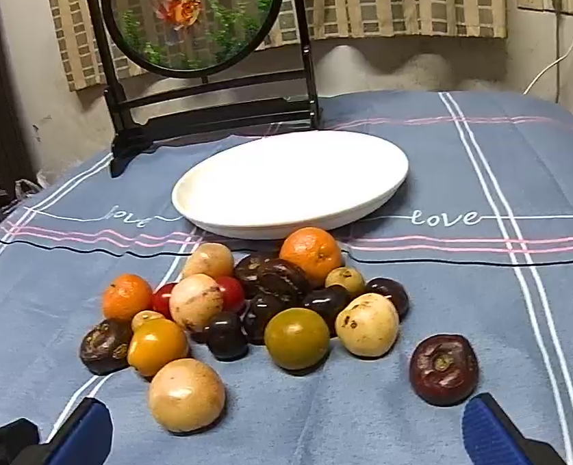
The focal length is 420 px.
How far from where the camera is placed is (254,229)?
0.359 meters

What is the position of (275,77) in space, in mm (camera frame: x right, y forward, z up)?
(-17, 633, 245)

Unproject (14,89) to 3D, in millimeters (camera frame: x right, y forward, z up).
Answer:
(-1159, 1466, 651)

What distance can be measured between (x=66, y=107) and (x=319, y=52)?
100.8 centimetres

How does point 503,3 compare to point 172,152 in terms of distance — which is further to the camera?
point 503,3

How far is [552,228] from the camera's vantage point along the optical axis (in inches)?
12.75

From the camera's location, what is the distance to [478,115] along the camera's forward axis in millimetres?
592

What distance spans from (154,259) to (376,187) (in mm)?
243

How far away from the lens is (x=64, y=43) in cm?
126.5

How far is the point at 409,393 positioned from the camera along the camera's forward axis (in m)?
0.220

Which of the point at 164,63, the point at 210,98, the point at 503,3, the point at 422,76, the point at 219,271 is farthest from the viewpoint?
the point at 210,98

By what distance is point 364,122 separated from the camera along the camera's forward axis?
64.5 centimetres

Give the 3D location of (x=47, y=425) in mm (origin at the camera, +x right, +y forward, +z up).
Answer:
(-163, 229, -126)

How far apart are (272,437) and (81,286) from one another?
0.880 feet

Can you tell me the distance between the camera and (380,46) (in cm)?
116.1

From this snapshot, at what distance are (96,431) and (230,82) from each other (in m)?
0.632

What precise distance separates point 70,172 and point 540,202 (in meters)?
0.723

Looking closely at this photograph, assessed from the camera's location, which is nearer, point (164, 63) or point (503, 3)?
point (164, 63)

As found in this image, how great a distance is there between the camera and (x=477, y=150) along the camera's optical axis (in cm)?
48.8

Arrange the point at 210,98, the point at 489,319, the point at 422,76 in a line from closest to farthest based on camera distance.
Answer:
1. the point at 489,319
2. the point at 422,76
3. the point at 210,98

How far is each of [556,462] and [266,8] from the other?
0.658 meters

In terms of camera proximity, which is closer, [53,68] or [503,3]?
[503,3]

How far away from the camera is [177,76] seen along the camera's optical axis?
0.647m
